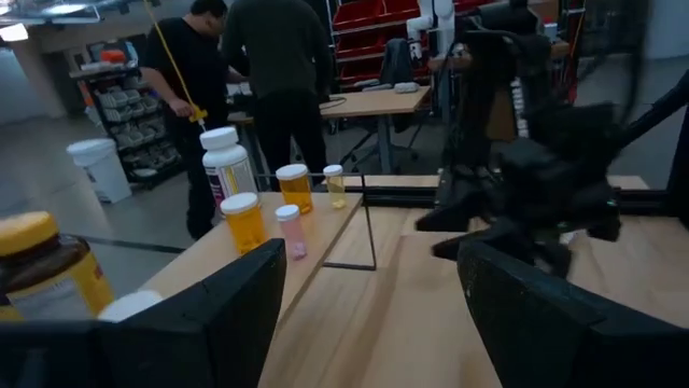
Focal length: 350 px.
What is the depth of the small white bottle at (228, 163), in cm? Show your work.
Physical span ~ 6.2 cm
Edge pixels: (205, 171), (247, 157)
Span in pixels = sqrt((247 - 205)**2 + (171 - 157)**2) = 44 px
Distance from the camera = focal length * physical span / span in pixels = 350 * 6.2 / 44 = 49.3 cm
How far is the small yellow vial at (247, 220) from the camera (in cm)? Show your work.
Physical span ~ 4.0 cm
Edge pixels: (229, 228), (260, 215)
Span in pixels = sqrt((260 - 229)**2 + (228 - 215)**2) = 34 px
Distance from the camera = focal length * physical span / span in pixels = 350 * 4.0 / 34 = 41.2 cm
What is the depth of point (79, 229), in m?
3.077
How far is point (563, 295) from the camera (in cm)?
6.9
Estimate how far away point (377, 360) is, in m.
0.445
